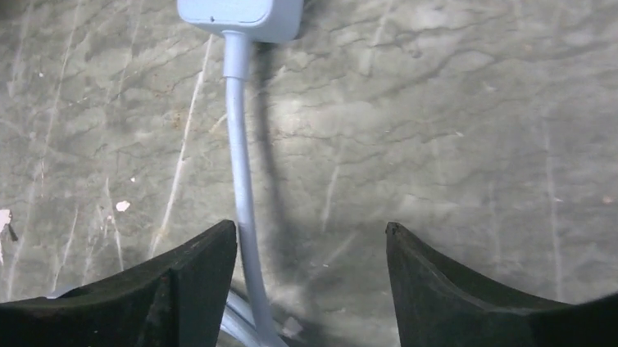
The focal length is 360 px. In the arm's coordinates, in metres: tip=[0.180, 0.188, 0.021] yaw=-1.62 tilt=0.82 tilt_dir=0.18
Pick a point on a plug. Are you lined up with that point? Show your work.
Plug: pixel (260, 13)
Going straight down, the gripper lands at: (318, 222)
Gap right in the picture ~ -0.013 m
Gap up in the picture ~ 0.081 m
Picture right, in the arm's axes = (cos(yaw), sin(yaw)) = (cos(-1.62), sin(-1.62)) = (-0.049, -0.999)
Picture up, in the arm's axes = (-sin(yaw), cos(yaw)) = (0.999, -0.049)
Move = gap right * picture right + gap up * picture up = -0.013 * (-0.049, -0.999) + 0.081 * (0.999, -0.049) = (0.082, 0.009) m
Target = tip + move = (0.180, 0.188) + (0.082, 0.009) = (0.262, 0.197) m
Distance to move = sqrt(0.082**2 + 0.009**2) = 0.082 m
Lined up (within 0.02 m)? 0.082 >= 0.02, so no
